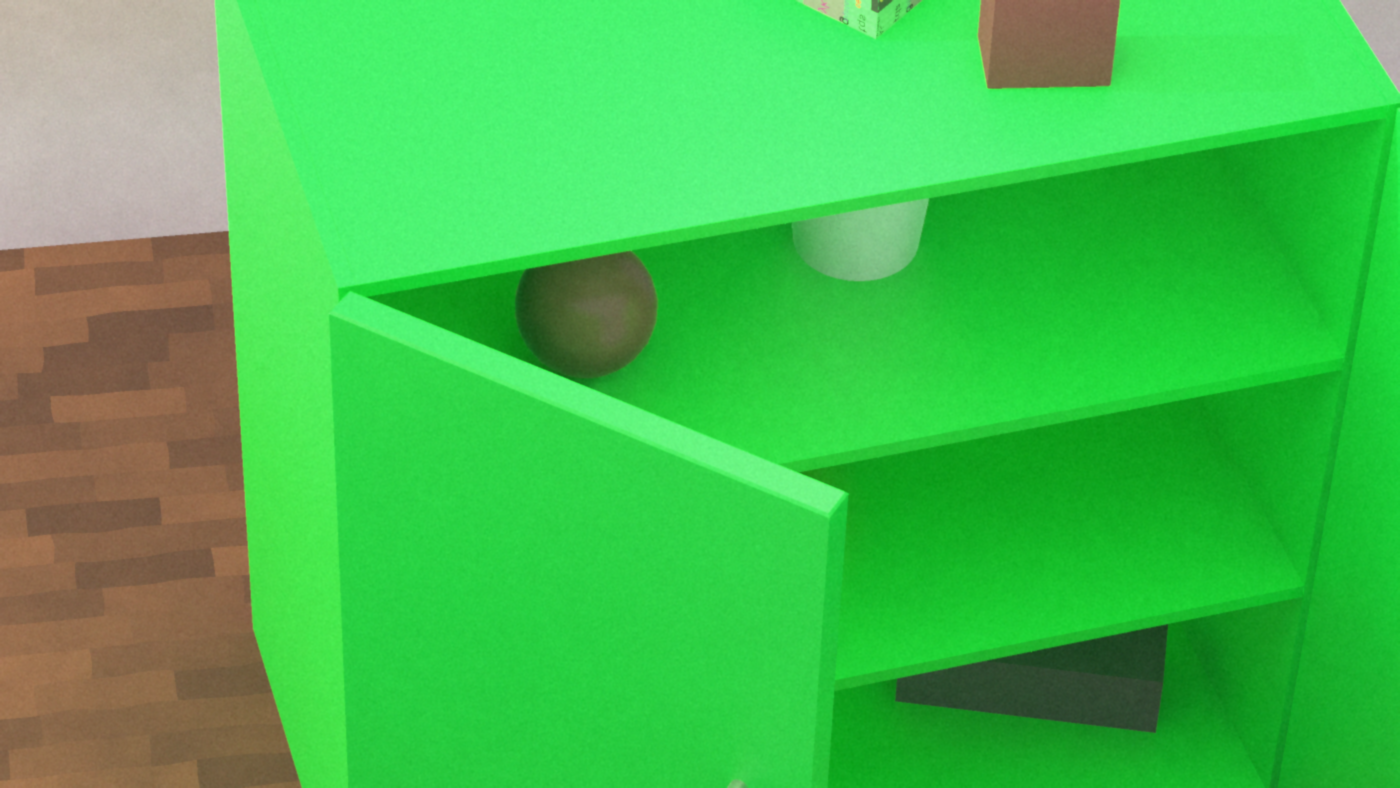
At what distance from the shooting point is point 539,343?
172.3 centimetres

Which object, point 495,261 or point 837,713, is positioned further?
point 837,713

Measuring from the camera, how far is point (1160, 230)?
182.6cm

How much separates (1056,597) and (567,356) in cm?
26.3

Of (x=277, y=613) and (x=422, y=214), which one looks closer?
(x=422, y=214)

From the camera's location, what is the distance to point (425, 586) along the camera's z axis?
1649 mm

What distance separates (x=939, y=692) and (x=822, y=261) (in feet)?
0.887

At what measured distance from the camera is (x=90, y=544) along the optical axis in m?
2.055

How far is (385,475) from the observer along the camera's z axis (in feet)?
5.314

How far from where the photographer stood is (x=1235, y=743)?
6.476 ft

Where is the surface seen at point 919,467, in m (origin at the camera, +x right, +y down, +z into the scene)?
(0.096, 0.032, 1.908)

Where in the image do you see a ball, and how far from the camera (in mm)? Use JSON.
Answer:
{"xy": [587, 313], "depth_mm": 1711}

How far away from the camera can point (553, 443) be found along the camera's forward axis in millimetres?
1560

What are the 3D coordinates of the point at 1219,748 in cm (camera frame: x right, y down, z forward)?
(23.4, 16.0, 197.1)

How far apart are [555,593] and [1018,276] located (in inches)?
11.48

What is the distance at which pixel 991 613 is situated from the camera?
184.5cm

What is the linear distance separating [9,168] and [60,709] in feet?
1.371

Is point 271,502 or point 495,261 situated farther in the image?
point 271,502
